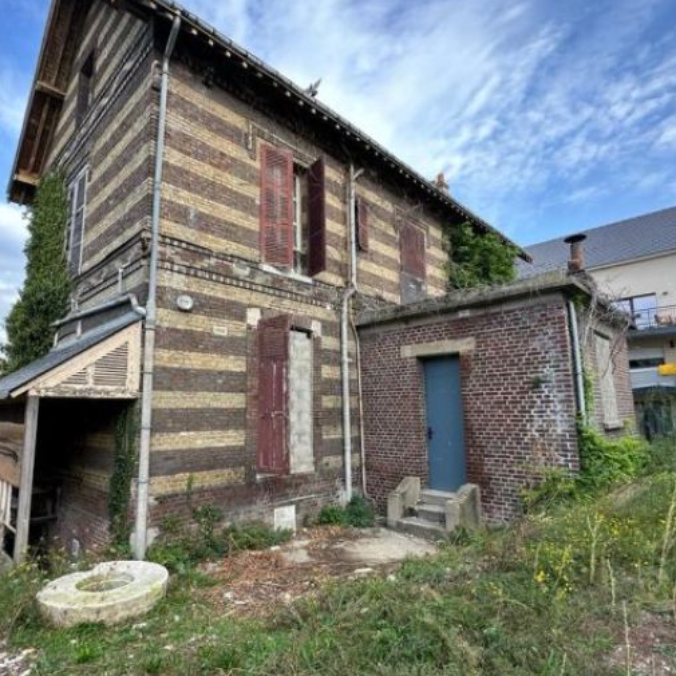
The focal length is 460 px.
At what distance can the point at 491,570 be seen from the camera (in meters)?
4.62

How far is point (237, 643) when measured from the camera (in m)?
3.50

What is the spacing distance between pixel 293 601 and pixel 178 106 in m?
7.26

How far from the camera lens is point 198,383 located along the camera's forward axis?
697 centimetres

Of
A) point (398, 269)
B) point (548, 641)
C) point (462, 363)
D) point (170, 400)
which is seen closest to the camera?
point (548, 641)

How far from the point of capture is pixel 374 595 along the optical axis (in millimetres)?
4241

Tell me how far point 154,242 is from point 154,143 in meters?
1.63

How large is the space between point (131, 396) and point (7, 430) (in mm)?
2436

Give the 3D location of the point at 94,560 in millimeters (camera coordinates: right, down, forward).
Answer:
(-3186, 2905, 5739)

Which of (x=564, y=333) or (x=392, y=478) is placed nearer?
(x=564, y=333)

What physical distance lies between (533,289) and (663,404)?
8.32 m

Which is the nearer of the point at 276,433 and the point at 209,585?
the point at 209,585

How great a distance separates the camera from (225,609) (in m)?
4.67

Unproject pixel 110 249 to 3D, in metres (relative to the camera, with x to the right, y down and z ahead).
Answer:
(-3.91, -1.51, 7.69)

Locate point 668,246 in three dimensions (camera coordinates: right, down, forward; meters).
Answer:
(16.59, -4.55, 24.11)

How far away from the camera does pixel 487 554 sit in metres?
5.03

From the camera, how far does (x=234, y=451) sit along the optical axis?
7.24 metres

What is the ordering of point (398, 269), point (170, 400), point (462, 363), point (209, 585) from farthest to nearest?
point (398, 269) > point (462, 363) > point (170, 400) > point (209, 585)

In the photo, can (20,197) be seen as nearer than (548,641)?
No

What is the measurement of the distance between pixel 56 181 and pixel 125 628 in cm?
1003

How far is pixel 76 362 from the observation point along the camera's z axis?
583 centimetres

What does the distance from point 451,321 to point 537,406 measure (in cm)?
213

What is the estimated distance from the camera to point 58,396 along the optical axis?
224 inches
